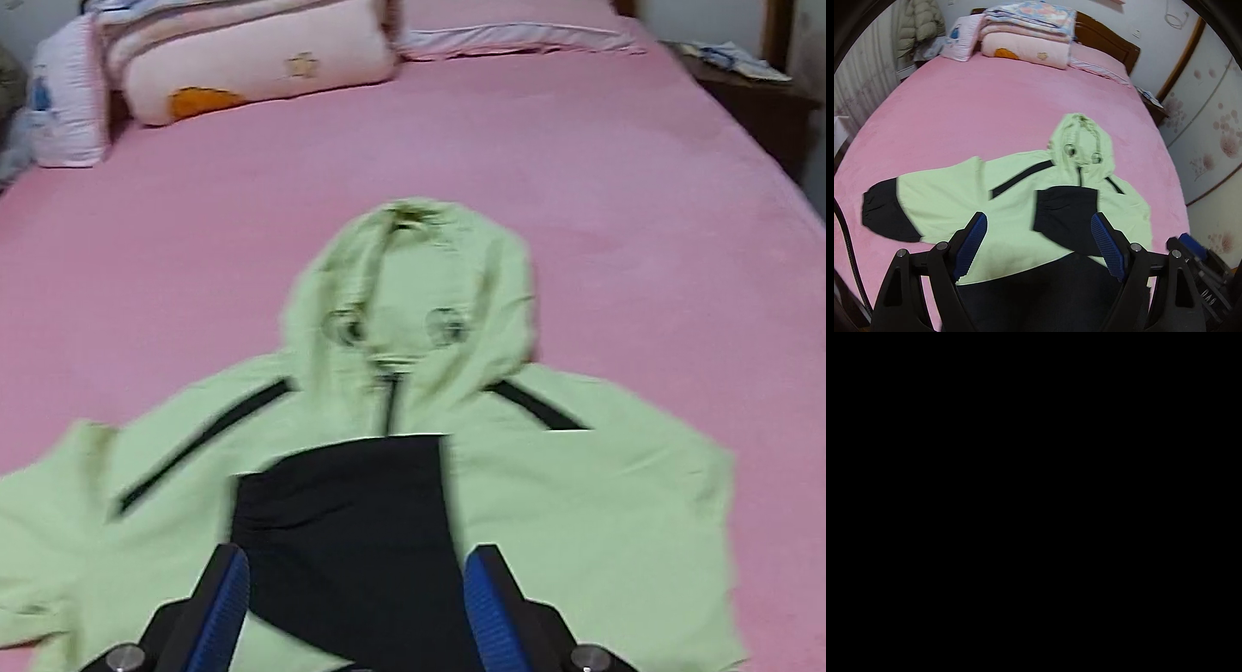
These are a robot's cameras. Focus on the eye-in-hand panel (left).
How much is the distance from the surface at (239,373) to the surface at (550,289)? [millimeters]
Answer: 337
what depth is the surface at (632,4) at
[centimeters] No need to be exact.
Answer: 131
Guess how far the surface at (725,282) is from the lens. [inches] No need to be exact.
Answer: 22
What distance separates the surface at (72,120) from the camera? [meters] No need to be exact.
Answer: 1.00
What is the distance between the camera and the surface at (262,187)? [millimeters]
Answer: 794
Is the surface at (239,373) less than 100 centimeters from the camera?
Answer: yes
